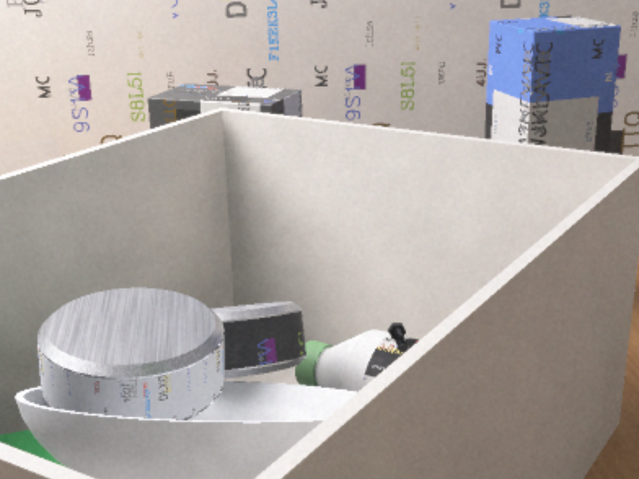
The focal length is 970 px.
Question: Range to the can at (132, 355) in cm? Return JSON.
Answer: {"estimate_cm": 41.9}

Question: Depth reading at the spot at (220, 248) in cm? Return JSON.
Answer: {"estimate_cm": 71.3}

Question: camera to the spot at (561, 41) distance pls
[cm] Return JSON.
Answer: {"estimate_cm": 67.2}

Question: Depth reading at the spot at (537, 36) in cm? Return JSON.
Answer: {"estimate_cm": 66.5}

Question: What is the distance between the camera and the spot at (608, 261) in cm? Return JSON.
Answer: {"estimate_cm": 50.8}

